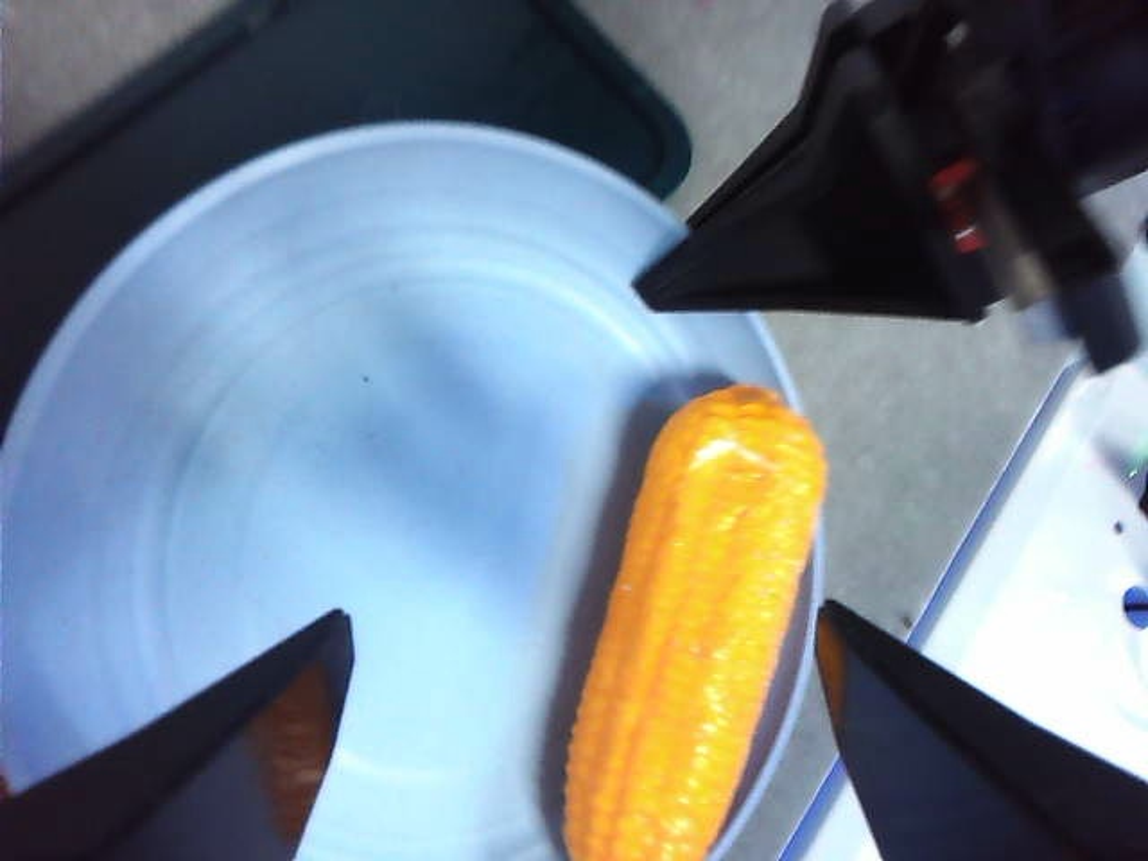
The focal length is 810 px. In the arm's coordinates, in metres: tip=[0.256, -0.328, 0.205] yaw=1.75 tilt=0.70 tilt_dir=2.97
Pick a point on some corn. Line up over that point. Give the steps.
Corn: pixel (704, 612)
Spot straight below the gripper: (481, 650)
Offset right in the picture ≈ 0.056 m
Offset up in the picture ≈ 0.009 m
Picture right, in the arm's axes = (cos(yaw), sin(yaw)) = (cos(1.75), sin(1.75)) = (-0.178, 0.984)
Picture up, in the arm's axes = (-sin(yaw), cos(yaw)) = (-0.984, -0.178)
Move = offset right × picture right + offset up × picture up = 0.056 × (-0.178, 0.984) + 0.009 × (-0.984, -0.178) = (-0.019, 0.054) m
Goal = tip + move = (0.256, -0.328) + (-0.019, 0.054) = (0.237, -0.274) m
Length of the move = √((-0.019)² + 0.054²) = 0.057 m
Lined up before moving (within 0.02 m)? 0.057 ≥ 0.02, so no
